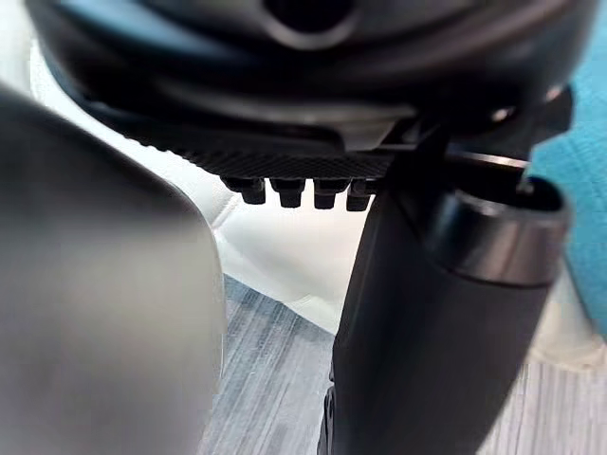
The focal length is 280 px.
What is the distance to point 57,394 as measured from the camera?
9.0 cm

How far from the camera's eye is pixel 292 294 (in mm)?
438

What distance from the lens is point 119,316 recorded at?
10.9cm

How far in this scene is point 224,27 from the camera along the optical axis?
0.129 ft

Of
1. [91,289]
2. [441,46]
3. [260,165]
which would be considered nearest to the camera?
[441,46]

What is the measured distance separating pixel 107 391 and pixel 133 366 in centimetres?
1.1

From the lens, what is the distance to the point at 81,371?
0.319ft

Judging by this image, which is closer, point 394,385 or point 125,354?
point 394,385

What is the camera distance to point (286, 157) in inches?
2.51

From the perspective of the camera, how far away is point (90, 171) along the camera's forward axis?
0.103 meters

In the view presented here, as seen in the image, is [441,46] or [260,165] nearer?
[441,46]

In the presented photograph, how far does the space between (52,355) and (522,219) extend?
129 millimetres

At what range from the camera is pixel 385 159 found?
0.204 feet

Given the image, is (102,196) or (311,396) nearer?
(102,196)

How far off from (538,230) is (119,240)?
0.423 feet

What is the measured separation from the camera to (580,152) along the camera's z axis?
0.244m

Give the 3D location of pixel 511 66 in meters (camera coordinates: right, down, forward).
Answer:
(0.030, -0.027, 0.042)

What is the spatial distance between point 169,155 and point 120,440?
0.812 feet

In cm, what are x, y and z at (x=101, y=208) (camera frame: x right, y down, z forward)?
(-7.9, -1.3, 10.5)

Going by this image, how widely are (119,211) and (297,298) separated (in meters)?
0.358

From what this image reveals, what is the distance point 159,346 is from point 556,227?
0.143 metres

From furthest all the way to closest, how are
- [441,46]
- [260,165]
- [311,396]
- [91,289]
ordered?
1. [311,396]
2. [91,289]
3. [260,165]
4. [441,46]

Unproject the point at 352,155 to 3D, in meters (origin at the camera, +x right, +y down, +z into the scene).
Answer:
(0.008, -0.019, 0.061)
